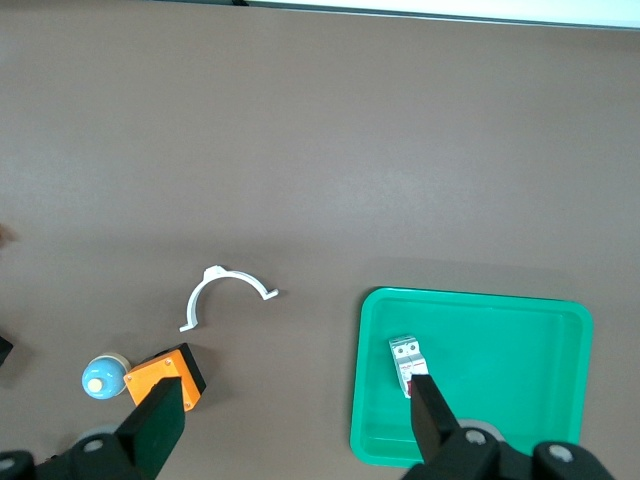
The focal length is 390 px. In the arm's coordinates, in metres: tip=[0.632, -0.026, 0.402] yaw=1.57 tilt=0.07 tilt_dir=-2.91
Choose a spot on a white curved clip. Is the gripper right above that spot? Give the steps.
White curved clip: pixel (216, 272)
Where the gripper would land: (316, 267)
Offset right in the image ≈ -0.144 m
Offset up in the image ≈ -0.004 m
Image right, in the arm's axes = (cos(yaw), sin(yaw)) = (cos(1.57), sin(1.57)) = (0.001, 1.000)
Image up, in the arm's axes = (-sin(yaw), cos(yaw)) = (-1.000, 0.001)
Move = offset right * image right + offset up * image up = -0.144 * (0.001, 1.000) + (-0.004) * (-1.000, 0.001) = (0.004, -0.144) m
Target = tip + move = (0.632, -0.026) + (0.004, -0.144) = (0.636, -0.170) m
Length of the move = sqrt(0.004^2 + (-0.144)^2) = 0.144 m
Lined up (within 0.02 m)? 0.144 >= 0.02, so no
